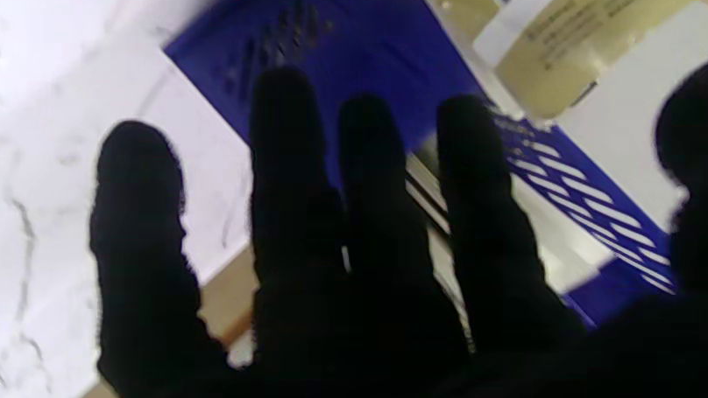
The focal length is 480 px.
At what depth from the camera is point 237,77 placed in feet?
0.676

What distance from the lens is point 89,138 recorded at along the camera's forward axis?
0.234m

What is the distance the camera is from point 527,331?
88 mm

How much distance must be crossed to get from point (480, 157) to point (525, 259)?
2.6 cm

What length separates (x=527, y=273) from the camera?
9.6cm

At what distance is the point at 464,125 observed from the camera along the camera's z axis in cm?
11.5

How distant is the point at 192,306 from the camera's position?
0.304ft

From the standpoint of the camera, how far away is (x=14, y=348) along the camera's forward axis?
297 mm

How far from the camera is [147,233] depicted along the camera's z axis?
92 millimetres

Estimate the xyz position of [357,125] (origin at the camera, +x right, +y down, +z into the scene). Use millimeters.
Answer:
(1, -18, 116)

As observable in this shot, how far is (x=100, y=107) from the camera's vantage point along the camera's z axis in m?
0.225

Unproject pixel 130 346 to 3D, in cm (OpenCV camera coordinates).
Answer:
(-3.9, 2.6, 8.7)

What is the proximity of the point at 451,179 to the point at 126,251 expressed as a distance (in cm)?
7.0

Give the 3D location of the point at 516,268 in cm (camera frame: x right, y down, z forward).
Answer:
(3.3, 1.4, 9.7)

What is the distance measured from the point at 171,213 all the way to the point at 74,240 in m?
0.213
